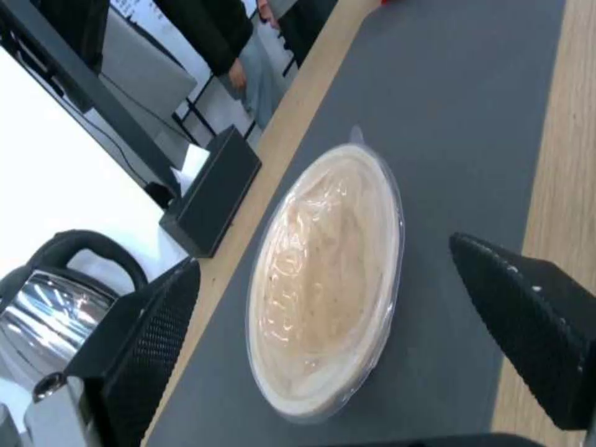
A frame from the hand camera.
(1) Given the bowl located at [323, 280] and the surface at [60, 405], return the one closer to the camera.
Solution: The surface at [60, 405].
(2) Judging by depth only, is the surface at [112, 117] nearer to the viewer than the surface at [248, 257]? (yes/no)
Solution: No.
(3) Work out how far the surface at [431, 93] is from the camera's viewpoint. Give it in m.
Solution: 0.372 m.
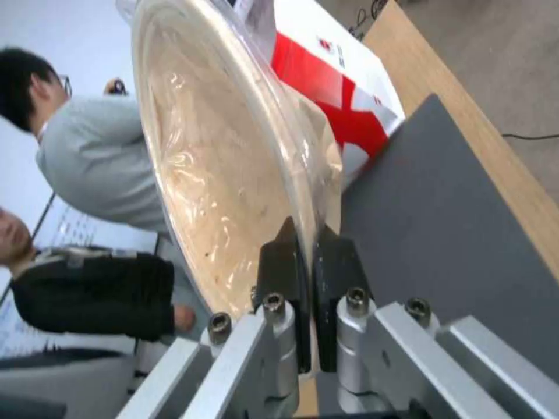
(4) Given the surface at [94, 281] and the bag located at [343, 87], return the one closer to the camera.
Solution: The bag located at [343, 87].
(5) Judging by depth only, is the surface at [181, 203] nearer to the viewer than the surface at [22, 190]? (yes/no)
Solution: Yes.
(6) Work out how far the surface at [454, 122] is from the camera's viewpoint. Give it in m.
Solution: 0.422 m.
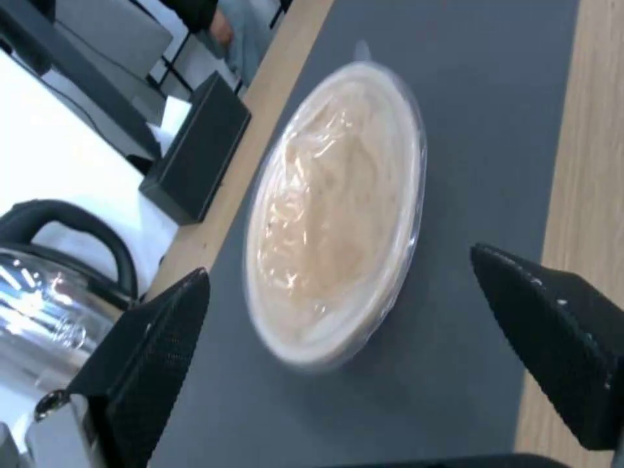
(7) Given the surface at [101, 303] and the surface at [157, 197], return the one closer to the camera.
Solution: The surface at [101, 303].
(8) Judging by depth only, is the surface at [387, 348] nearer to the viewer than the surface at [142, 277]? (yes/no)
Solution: Yes.
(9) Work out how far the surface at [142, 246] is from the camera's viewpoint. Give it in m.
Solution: 0.624 m.
